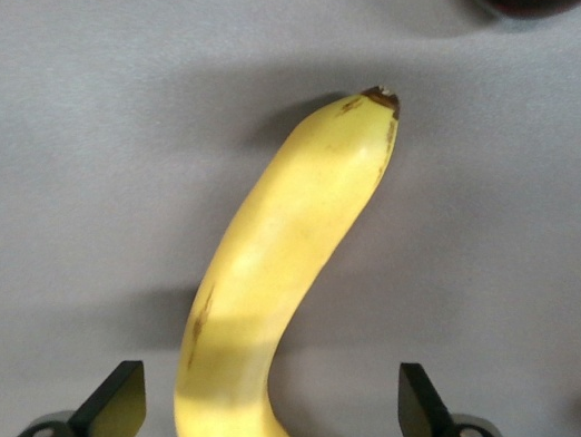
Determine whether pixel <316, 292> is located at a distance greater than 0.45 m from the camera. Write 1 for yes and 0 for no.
0
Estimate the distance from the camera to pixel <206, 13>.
0.161 m.
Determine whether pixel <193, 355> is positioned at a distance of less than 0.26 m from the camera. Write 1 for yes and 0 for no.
1
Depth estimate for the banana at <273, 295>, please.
0.150 m.
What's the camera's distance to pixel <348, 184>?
0.145 m.
